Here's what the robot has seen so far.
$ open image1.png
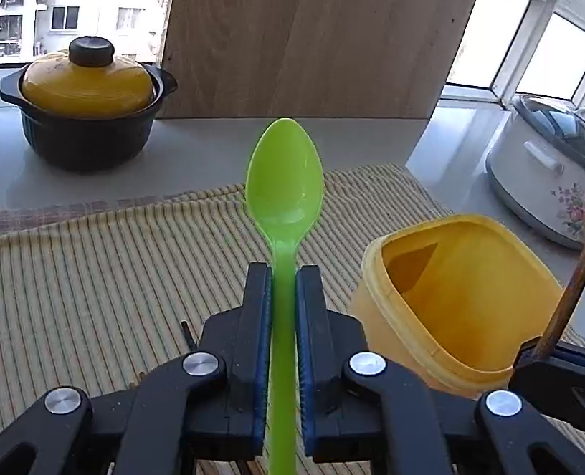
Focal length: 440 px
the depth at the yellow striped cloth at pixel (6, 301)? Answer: About 11.3 in
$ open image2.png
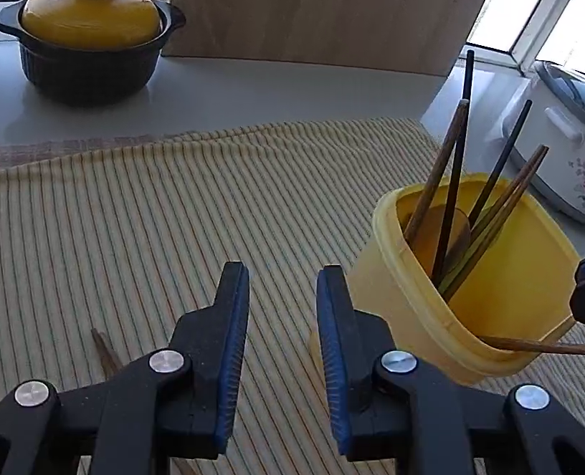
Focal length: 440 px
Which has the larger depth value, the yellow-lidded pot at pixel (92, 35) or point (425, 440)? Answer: The yellow-lidded pot at pixel (92, 35)
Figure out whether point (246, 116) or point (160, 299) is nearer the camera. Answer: Point (160, 299)
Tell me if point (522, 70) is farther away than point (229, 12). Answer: Yes
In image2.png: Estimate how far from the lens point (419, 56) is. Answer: About 27.1 in
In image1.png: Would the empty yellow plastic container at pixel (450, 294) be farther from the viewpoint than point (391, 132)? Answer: No
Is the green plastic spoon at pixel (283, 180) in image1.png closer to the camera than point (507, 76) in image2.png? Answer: Yes
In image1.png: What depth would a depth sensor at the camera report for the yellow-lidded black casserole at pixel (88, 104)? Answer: About 14.6 in
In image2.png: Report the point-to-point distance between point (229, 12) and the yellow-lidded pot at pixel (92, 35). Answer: About 8.2 in
